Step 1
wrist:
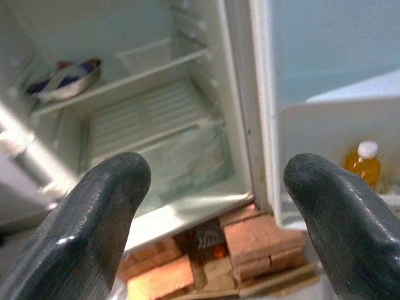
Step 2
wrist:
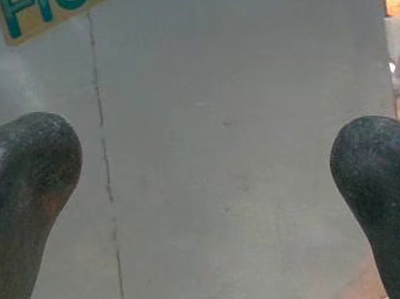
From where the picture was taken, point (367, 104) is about 0.555 m away.
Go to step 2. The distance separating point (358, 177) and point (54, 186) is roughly 0.059 m.
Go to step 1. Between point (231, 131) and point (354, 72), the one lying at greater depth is point (231, 131).
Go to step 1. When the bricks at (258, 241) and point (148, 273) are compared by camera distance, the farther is point (148, 273).
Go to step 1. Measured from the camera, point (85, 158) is 0.644 m away.
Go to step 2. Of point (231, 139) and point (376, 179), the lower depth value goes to point (376, 179).
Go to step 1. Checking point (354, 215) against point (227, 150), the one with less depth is point (354, 215).
